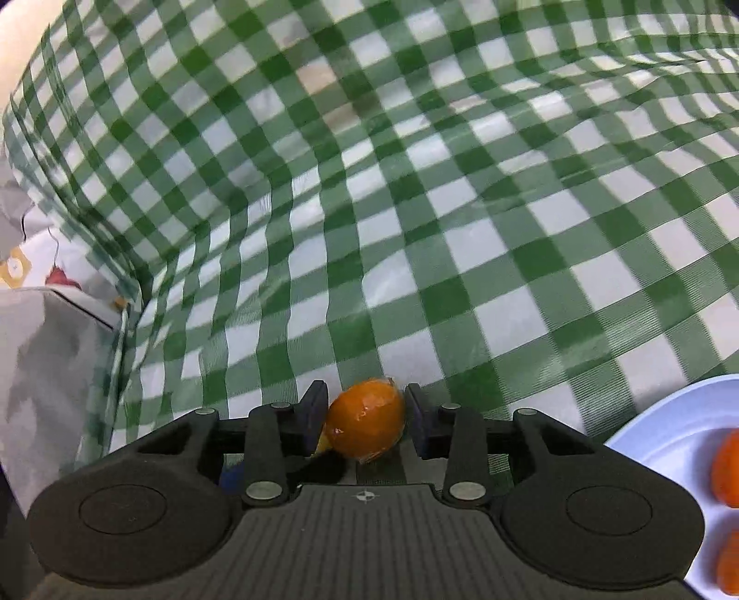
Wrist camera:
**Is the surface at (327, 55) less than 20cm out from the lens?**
no

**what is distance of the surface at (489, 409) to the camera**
Somewhere near 15.8cm.

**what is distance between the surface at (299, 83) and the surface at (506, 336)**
30.6cm or so.

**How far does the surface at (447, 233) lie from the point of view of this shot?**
The camera is 22.2cm from the surface at (447, 233).

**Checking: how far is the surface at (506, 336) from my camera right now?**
Depth: 17.1cm.

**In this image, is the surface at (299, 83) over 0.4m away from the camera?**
no

